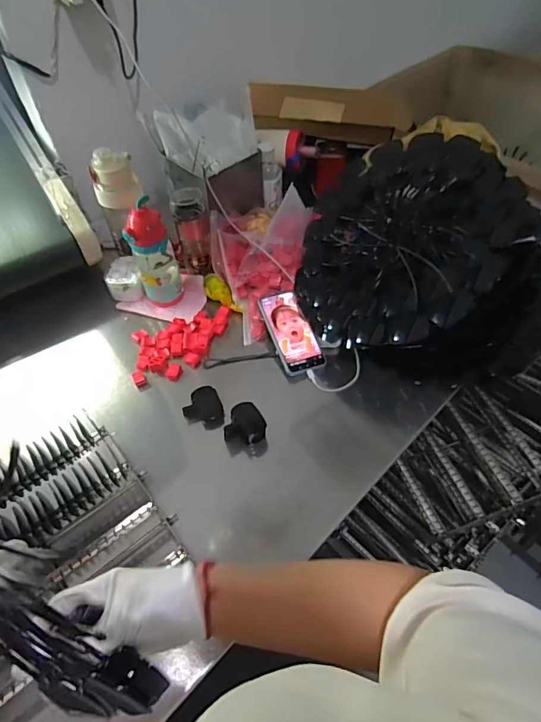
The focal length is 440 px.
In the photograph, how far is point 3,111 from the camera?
3.232ft

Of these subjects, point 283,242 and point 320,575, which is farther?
point 283,242

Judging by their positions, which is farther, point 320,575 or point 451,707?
point 320,575

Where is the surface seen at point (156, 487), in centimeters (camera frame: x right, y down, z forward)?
(-32.9, 36.7, 125.9)

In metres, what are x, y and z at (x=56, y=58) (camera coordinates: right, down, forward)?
(-0.421, -0.596, 0.851)

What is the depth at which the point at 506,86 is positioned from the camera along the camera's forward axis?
1.527 metres

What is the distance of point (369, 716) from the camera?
0.241 m

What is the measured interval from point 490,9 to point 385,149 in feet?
5.828

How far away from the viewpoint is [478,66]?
5.069ft

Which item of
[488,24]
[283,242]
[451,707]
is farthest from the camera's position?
[488,24]

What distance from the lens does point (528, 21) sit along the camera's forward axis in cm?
190.2

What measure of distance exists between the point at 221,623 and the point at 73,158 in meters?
1.000

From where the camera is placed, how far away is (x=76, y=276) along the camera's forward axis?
1038 mm

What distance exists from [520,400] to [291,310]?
2.975 ft

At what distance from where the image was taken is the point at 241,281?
84.5 cm

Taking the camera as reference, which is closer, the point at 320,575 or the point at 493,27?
the point at 320,575

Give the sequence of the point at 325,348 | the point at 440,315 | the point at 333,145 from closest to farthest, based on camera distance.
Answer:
the point at 440,315 < the point at 325,348 < the point at 333,145

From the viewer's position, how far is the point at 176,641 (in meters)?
0.365

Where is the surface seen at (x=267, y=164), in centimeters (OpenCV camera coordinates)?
(-0.8, -42.6, 94.7)

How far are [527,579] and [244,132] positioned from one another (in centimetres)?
145.6

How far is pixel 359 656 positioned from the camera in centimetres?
34.9

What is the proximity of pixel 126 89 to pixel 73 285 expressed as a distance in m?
0.459

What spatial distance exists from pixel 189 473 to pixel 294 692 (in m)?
1.032
